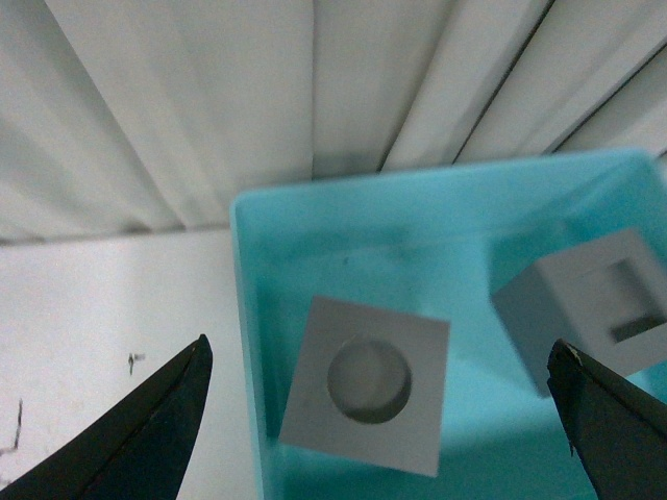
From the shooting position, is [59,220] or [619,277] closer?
[619,277]

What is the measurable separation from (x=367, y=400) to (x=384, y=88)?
185mm

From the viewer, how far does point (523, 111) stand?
0.267m

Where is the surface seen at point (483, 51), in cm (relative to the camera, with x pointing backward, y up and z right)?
(-21.5, 10.6, 7.8)

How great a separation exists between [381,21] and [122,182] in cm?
20.2

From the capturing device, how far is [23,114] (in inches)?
8.52

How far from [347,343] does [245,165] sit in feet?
0.442

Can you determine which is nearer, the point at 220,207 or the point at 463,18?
the point at 463,18

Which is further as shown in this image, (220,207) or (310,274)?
(310,274)

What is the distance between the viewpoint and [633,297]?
29.0 cm

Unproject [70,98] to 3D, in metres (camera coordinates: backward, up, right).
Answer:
(-0.212, 0.081, -0.135)

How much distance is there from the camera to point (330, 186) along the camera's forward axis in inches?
11.00

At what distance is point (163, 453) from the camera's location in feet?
0.258

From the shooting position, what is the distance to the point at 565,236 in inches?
15.36

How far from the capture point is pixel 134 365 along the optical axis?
324mm

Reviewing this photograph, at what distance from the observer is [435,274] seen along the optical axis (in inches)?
14.44

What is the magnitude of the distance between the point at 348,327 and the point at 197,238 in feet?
0.605

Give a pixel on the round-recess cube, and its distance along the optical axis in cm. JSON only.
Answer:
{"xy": [318, 418], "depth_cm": 23.4}
